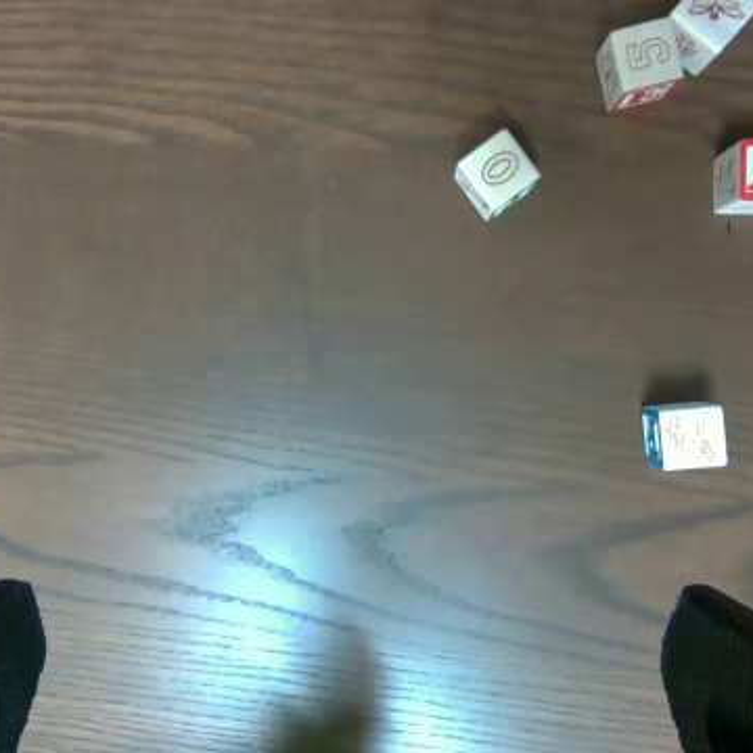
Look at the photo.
In image space from the wrist cam, does the gripper go up or down toward the block at column 496, row 174? Up
Left or right: which way must the jaws travel to line up with the cube at column 682, row 425? Right
By how much should the gripper move forward to bring its tips level with the cube at column 682, row 425? 21.6 cm
Report the distance the block at column 496, row 174 lies ahead of the fingertips along the gripper's heading. 27.5 cm
